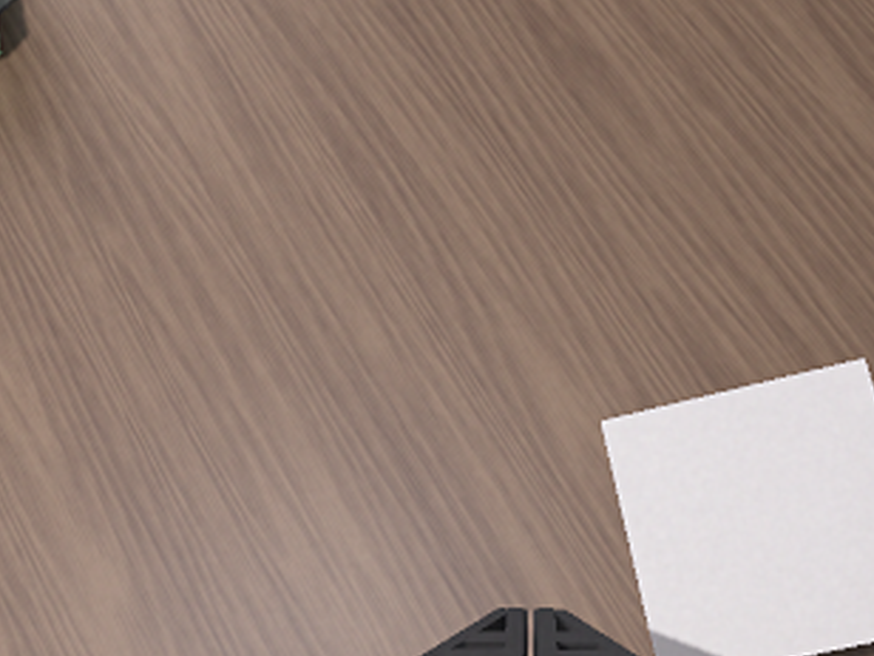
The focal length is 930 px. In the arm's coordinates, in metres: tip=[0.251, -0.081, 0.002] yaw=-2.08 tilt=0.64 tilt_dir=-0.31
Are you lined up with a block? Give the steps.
Block: at (770, 523)
Where the gripper would land if lowered straight down: (568, 634)
Error right in the image ≈ 0.043 m
Error up in the image ≈ 0.018 m
Image right, in the arm's axes = (cos(yaw), sin(yaw)) = (cos(-2.08), sin(-2.08)) = (-0.487, -0.873)
Image up, in the arm's axes = (-sin(yaw), cos(yaw)) = (0.873, -0.487)
Move = error right × image right + error up × image up = 0.043 × (-0.487, -0.873) + 0.018 × (0.873, -0.487) = (-0.005, -0.046) m
New position = tip + move = (0.251, -0.081) + (-0.005, -0.046) = (0.246, -0.127) m
Distance to move = √((-0.005)² + (-0.046)²) = 0.046 m
Lined up (within 0.02 m)? 0.046 ≥ 0.02, so no
